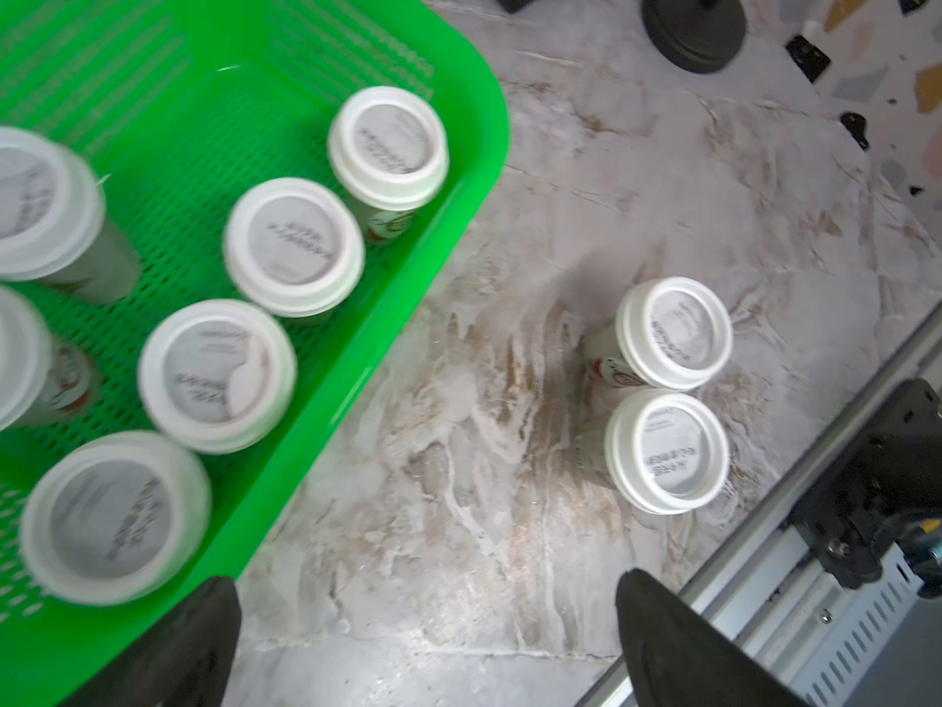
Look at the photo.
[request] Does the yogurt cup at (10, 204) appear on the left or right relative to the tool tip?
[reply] Left
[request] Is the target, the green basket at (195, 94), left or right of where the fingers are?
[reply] Left
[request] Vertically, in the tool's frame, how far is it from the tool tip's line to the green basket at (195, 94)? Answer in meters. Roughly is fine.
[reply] Up 0.13 meters
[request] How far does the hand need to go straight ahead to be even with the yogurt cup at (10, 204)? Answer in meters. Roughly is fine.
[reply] 0.15 meters
